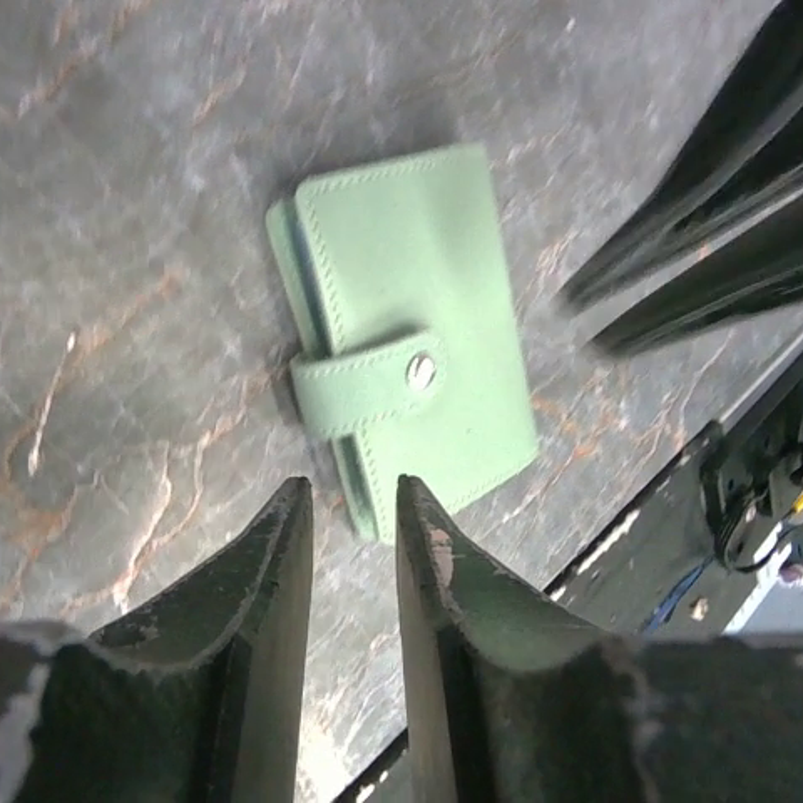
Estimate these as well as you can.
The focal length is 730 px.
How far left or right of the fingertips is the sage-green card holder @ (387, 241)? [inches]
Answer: 0.4 inches to the right
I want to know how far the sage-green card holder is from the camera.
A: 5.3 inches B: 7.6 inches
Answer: B
